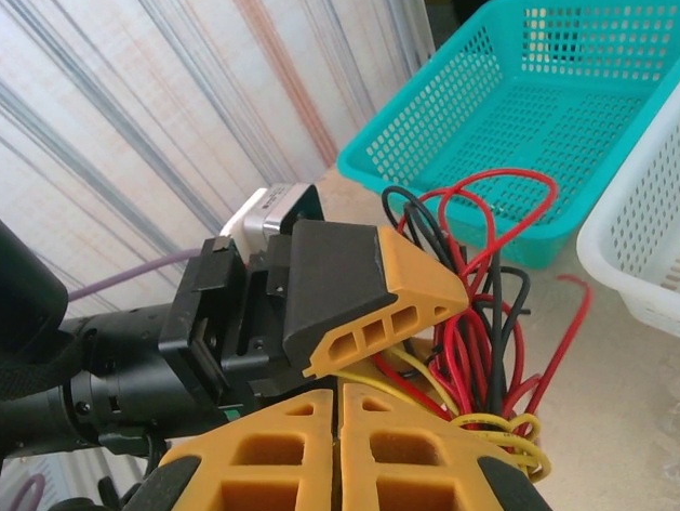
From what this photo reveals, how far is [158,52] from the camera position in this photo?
503 mm

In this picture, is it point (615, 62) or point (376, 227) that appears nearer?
point (376, 227)

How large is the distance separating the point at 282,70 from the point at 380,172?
0.238 metres

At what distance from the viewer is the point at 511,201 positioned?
47.7cm

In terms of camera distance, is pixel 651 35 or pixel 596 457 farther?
pixel 651 35

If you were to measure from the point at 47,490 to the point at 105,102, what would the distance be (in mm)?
457

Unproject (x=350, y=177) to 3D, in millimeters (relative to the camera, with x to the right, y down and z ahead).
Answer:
(12, -84, 455)

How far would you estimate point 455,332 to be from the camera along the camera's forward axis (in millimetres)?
151

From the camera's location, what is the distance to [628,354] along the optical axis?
1.135ft

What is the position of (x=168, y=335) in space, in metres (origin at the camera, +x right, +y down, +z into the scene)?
(-0.052, 0.024, 0.129)

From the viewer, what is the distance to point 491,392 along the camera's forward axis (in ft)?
0.470

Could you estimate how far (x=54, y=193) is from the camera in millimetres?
488

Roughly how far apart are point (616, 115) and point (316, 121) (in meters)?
0.414

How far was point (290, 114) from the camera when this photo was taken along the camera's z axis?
65.2 centimetres

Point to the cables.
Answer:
(480,320)

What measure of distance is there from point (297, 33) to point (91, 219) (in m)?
0.380

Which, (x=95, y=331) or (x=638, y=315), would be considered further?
(x=638, y=315)

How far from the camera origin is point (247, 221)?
0.206 metres
